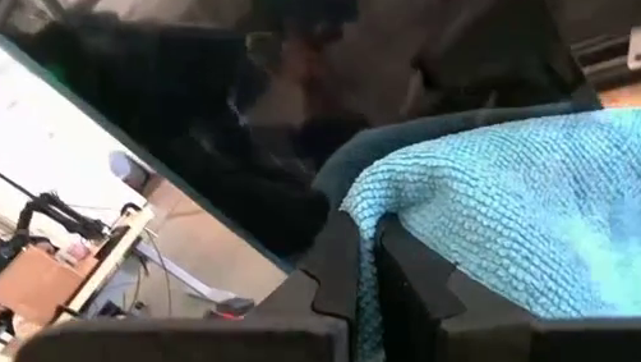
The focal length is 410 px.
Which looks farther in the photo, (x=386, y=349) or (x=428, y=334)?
(x=386, y=349)

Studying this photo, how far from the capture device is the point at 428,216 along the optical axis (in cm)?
9.7

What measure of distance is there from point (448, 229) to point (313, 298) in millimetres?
44

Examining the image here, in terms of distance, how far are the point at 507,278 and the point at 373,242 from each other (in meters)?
0.03

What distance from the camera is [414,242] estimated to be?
3.38 inches

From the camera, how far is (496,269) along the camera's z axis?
0.09 m

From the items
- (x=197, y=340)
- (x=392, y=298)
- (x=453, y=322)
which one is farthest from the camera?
(x=392, y=298)

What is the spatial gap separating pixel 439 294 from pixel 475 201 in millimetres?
34

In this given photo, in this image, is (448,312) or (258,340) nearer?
(258,340)

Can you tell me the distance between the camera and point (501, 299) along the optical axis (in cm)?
6.4

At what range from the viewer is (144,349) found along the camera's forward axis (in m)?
0.04

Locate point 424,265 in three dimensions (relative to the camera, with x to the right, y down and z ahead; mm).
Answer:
(19, 15, 75)

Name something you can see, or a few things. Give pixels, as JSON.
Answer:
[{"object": "tablet", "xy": [199, 99]}]

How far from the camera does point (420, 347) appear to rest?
6.4 centimetres

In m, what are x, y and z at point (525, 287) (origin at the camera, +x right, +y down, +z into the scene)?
(0.045, 0.023, 0.091)

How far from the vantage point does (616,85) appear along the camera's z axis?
16.30 inches

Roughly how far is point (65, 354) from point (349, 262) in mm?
49

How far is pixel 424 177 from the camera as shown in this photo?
0.316ft
